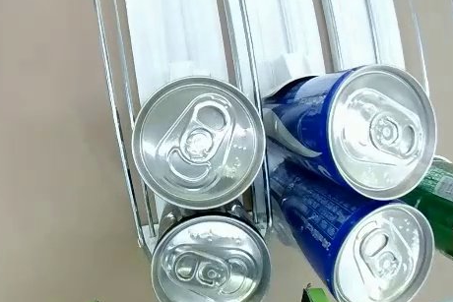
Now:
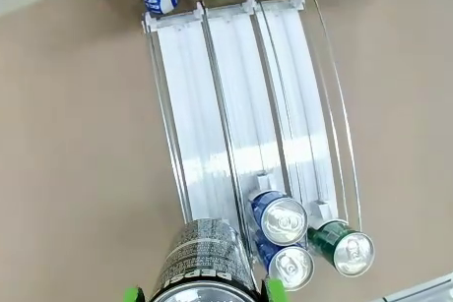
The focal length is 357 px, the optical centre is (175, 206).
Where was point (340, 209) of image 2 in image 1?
hidden
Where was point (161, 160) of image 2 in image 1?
[90, 34]
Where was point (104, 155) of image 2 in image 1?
out of view
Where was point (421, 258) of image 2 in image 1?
out of view
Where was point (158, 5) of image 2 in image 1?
out of view
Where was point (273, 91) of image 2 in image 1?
out of view
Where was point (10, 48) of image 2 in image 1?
out of view
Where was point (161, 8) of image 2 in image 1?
out of view
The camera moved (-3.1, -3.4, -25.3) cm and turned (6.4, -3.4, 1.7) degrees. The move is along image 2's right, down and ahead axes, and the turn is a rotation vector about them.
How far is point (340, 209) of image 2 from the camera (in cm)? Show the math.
In image 1: hidden, so can't triangulate
Estimated depth ≈ 50.2 cm
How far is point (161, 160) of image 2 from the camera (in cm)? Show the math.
In image 1: (90, 34)
Lens distortion: too large to triangulate
Estimated depth ≈ 51.1 cm
